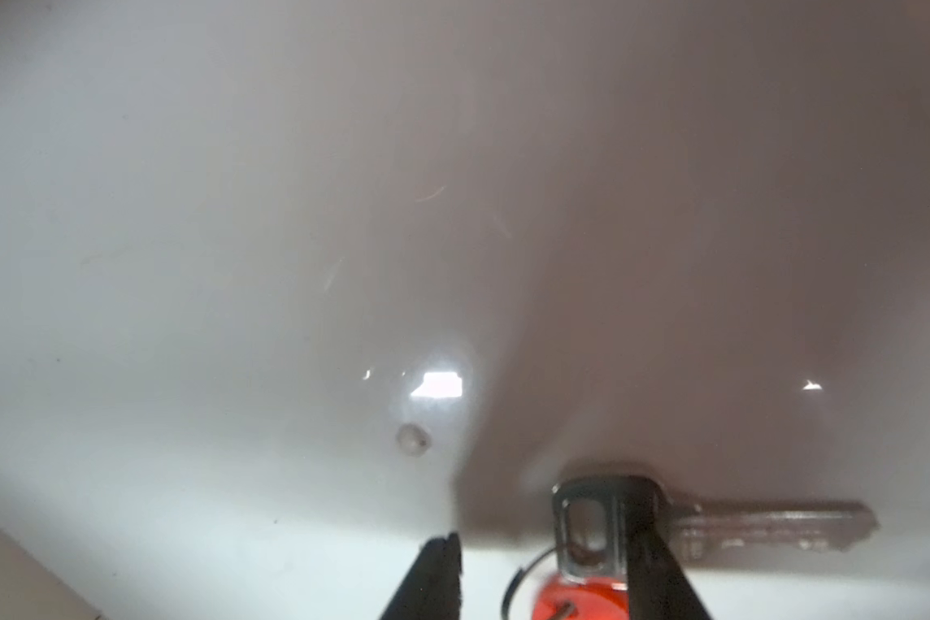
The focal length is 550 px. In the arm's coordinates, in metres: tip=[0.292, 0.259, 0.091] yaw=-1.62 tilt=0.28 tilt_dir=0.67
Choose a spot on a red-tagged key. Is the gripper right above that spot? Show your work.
Red-tagged key: pixel (588, 524)
Where the gripper would land: (543, 549)
Offset right in the image ~ 0.009 m
Offset up in the image ~ 0.007 m
Image right, in the arm's axes = (cos(yaw), sin(yaw)) = (cos(-1.62), sin(-1.62)) = (-0.049, -0.999)
Image up, in the arm's axes = (-sin(yaw), cos(yaw)) = (0.999, -0.049)
Move = offset right * image right + offset up * image up = 0.009 * (-0.049, -0.999) + 0.007 * (0.999, -0.049) = (0.007, -0.009) m
New position = tip + move = (0.292, 0.259) + (0.007, -0.009) = (0.299, 0.250) m
Length of the move = sqrt(0.007**2 + (-0.009)**2) = 0.011 m
Lined up (within 0.02 m)? 0.011 < 0.02, so yes
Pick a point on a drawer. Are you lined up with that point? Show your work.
Drawer: pixel (146, 255)
Where the gripper would land: (543, 549)
Offset right in the image ~ -0.068 m
Offset up in the image ~ 0.050 m
Image right, in the arm's axes = (cos(yaw), sin(yaw)) = (cos(-1.62), sin(-1.62)) = (-0.049, -0.999)
Image up, in the arm's axes = (-sin(yaw), cos(yaw)) = (0.999, -0.049)
Move = offset right * image right + offset up * image up = -0.068 * (-0.049, -0.999) + 0.050 * (0.999, -0.049) = (0.053, 0.065) m
New position = tip + move = (0.292, 0.259) + (0.053, 0.065) = (0.345, 0.324) m
Length of the move = sqrt(0.053**2 + 0.065**2) = 0.084 m
Lined up (within 0.02 m)? 0.084 >= 0.02, so no
